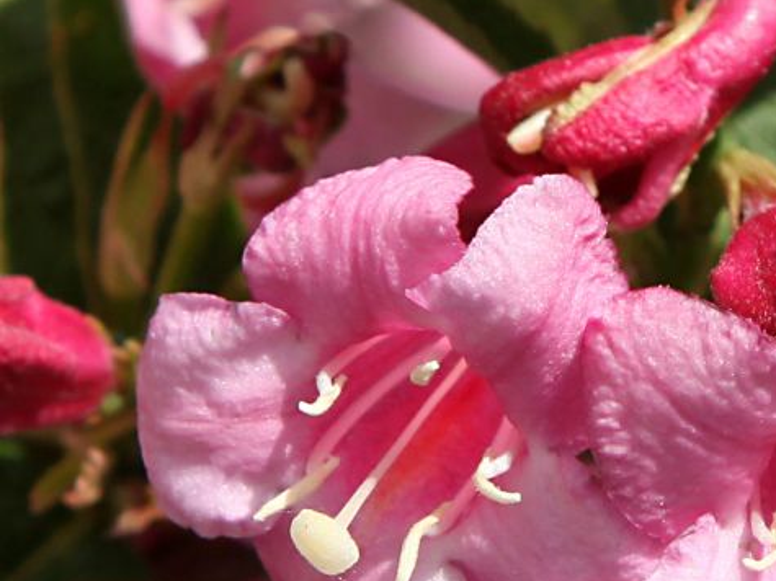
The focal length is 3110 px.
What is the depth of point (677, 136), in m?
0.16
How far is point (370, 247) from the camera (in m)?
0.16
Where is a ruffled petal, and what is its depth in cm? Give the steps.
Position in the image: (531, 302)
Endpoints: (525, 430), (541, 178)
Span in pixels = √((541 − 525)² + (430 − 178)²) = 253 px
Actual span ≈ 1.2 cm
Depth = focal length × actual span ÷ span in pixels = 3110 × 1.2 ÷ 253 = 14.8 cm
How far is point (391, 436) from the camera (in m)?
0.17
